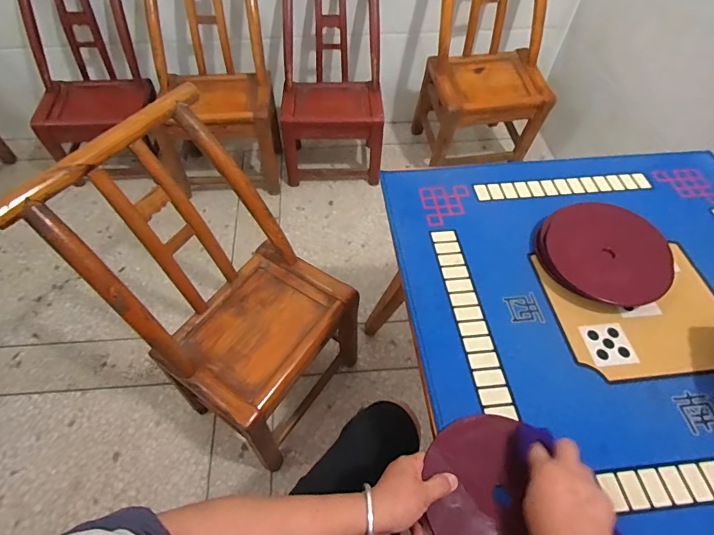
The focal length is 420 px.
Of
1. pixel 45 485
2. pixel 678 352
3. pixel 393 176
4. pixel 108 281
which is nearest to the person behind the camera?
pixel 678 352

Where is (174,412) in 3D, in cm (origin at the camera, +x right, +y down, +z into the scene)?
(-53.2, 42.0, 120.1)

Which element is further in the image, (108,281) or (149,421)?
(149,421)

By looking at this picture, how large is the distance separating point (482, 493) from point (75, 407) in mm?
1164

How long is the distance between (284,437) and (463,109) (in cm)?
120.4

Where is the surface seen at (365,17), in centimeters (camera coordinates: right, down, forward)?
(2.7, -92.5, 156.2)

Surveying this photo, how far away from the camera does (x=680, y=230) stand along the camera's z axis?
29.47 inches

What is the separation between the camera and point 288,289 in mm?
1003

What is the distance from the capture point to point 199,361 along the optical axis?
89.5 centimetres

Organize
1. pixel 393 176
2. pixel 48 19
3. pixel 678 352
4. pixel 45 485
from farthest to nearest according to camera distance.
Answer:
pixel 48 19
pixel 45 485
pixel 393 176
pixel 678 352

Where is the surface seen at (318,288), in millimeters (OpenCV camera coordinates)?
(-94, 50, 993)

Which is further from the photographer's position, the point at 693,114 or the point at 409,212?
the point at 693,114

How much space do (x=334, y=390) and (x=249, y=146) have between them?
1152mm

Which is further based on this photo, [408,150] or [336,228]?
[408,150]

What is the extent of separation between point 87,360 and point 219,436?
0.495 m

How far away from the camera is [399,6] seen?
1.573 m

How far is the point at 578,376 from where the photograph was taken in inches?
23.42

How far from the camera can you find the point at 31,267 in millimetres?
1431

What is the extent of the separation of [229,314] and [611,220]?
2.555 feet

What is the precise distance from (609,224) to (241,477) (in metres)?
1.001

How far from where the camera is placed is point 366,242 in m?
1.529

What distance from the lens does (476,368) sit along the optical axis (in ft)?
1.946

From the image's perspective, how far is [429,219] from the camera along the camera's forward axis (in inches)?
29.70
